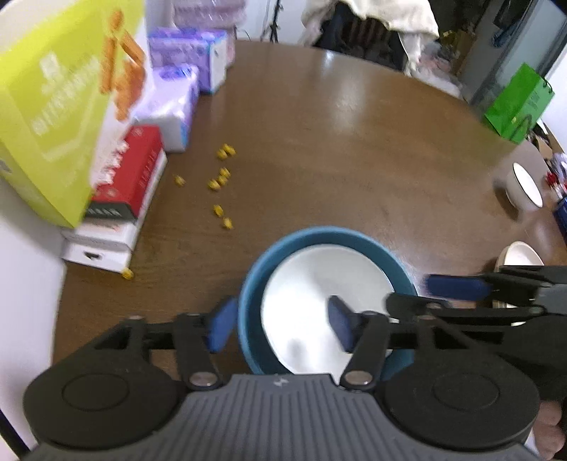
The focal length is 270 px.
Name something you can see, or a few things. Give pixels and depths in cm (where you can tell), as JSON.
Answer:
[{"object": "green bag", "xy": [517, 103]}, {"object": "cream plate", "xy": [519, 254]}, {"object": "white bowl", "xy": [525, 188]}, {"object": "blue bowl", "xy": [319, 234], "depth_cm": 21.7}, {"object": "red box", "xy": [131, 170], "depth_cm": 23.2}, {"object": "yellow-green snack box", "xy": [53, 124]}]

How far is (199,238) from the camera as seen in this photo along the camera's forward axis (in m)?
0.278

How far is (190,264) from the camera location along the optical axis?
0.263 metres

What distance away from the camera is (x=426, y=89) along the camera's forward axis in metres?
0.592

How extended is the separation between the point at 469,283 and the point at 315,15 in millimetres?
1386

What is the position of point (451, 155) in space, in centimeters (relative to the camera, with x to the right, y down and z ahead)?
(34.9, -16.7, 44.8)

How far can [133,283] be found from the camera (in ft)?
0.795

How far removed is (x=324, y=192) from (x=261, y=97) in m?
0.218

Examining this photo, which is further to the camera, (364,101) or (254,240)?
(364,101)

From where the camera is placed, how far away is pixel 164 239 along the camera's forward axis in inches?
10.63

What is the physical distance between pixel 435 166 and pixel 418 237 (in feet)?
0.595

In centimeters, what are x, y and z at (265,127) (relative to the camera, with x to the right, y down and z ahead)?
(-2.6, -16.4, 37.4)

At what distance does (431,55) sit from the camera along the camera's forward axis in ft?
9.019

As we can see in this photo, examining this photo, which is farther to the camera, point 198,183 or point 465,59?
point 465,59

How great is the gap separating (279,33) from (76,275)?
178.3cm

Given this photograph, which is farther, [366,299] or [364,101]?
[364,101]

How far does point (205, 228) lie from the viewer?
11.20 inches

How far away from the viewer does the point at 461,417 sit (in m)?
0.039
